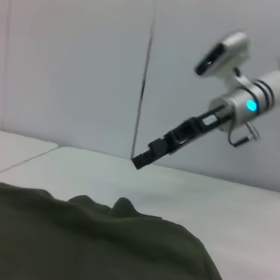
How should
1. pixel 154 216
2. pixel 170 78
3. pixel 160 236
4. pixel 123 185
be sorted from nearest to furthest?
pixel 160 236 → pixel 154 216 → pixel 123 185 → pixel 170 78

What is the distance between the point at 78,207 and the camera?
0.49 m

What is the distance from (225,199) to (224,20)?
0.36 meters

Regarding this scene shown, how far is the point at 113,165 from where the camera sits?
0.79 meters

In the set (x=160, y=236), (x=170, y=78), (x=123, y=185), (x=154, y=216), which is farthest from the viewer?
(x=170, y=78)

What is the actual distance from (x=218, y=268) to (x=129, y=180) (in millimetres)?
296

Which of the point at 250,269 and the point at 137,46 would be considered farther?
the point at 137,46

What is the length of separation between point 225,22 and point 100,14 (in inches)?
10.69

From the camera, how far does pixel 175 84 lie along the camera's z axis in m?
0.79

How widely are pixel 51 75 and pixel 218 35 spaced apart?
15.59 inches

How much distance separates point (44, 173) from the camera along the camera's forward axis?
67.8cm

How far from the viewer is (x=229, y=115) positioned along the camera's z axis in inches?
21.82

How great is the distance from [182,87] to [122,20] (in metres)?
0.20

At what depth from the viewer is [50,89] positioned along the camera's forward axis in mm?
865

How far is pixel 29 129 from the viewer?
35.57 inches

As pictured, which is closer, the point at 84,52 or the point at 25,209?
the point at 25,209

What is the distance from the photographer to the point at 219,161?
0.81 meters

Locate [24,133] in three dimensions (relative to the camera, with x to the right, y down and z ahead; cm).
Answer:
(-30.0, -1.7, 90.9)

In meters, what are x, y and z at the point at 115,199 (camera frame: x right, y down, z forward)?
(-0.043, 0.104, 0.613)

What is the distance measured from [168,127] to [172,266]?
1.414 ft

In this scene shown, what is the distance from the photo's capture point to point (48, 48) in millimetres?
844

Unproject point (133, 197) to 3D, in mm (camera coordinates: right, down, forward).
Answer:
(-12, 103, 634)

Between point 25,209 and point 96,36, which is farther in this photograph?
point 96,36
